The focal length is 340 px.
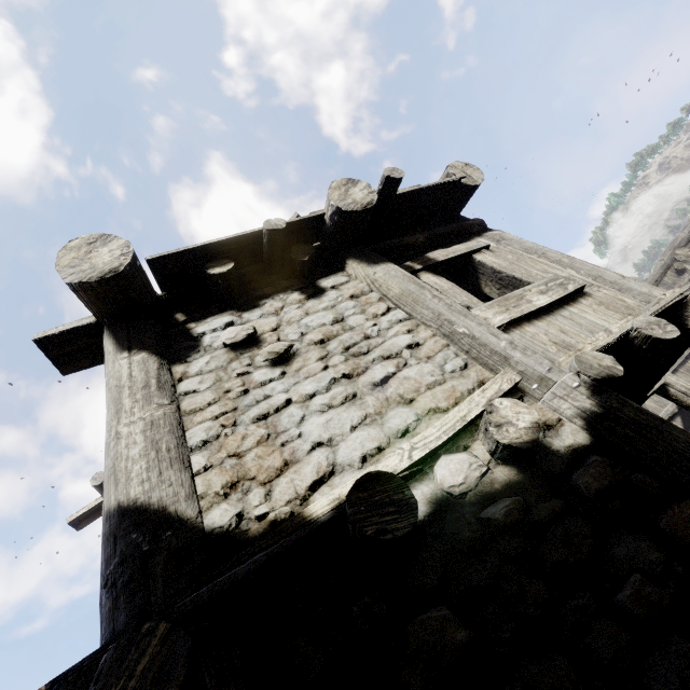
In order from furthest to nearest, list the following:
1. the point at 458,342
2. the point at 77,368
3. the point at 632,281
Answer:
the point at 632,281
the point at 77,368
the point at 458,342

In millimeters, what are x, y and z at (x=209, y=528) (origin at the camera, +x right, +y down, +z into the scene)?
(-703, 955, 1792)

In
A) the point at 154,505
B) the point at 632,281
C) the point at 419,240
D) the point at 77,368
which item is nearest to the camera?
the point at 154,505

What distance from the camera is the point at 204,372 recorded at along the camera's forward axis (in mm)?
2820

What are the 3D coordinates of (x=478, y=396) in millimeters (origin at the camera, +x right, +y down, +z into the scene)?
(899, 346, 2328)

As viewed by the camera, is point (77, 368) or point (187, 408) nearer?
point (187, 408)

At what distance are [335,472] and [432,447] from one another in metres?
0.59

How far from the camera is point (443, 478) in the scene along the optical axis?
1906mm

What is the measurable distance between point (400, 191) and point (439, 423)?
3344 mm

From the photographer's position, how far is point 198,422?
2.39 meters

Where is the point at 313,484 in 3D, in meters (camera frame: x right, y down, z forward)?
(-0.18, 0.80, 1.97)

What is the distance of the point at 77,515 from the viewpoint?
7562mm

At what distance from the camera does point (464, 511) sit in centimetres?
181

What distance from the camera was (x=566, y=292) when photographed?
355 centimetres

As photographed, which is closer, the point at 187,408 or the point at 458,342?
the point at 187,408

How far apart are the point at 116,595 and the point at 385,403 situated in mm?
1725

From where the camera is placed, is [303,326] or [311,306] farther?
[311,306]

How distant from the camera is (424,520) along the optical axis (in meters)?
1.78

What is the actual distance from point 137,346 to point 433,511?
258 centimetres

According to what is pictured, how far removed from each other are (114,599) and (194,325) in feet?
7.61

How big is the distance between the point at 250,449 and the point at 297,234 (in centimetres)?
271

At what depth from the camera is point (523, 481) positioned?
6.31 ft

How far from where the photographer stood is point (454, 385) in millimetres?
2545
